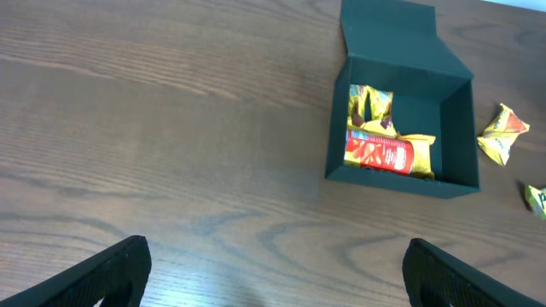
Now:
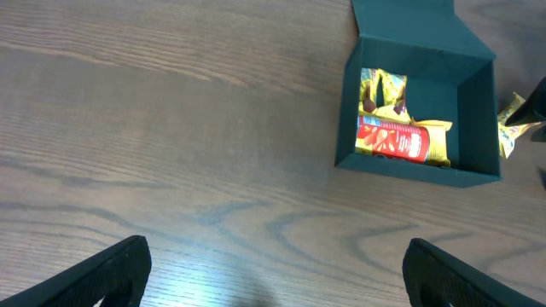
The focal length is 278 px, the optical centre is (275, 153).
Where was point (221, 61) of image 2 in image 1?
[216, 76]
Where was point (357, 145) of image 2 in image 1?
[346, 158]
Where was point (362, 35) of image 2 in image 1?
[350, 54]
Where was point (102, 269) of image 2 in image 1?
on the gripper
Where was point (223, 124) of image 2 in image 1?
[217, 137]
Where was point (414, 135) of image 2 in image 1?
[399, 148]
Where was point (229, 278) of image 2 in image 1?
[222, 287]
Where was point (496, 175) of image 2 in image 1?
[476, 186]
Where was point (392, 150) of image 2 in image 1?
[379, 163]
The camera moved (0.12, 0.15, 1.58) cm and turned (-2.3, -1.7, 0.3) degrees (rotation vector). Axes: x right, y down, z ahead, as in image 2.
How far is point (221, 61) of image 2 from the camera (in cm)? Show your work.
Same point in image 1: (216, 76)
Lens distortion: small
Without the rotation = (216, 76) rotated by (2.3, 1.7, -0.3) degrees = (223, 65)
Disparity in y = 65 − 61 = 4 px, too small to triangulate
Estimated depth ≈ 46.5 cm
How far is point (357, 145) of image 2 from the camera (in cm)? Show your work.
Same point in image 1: (346, 158)
Lens distortion: small
Without the rotation = (346, 158) rotated by (2.3, 1.7, -0.3) degrees = (355, 146)
Disparity in x = 355 − 357 = -2 px, too small to triangulate
Estimated depth ≈ 36.9 cm
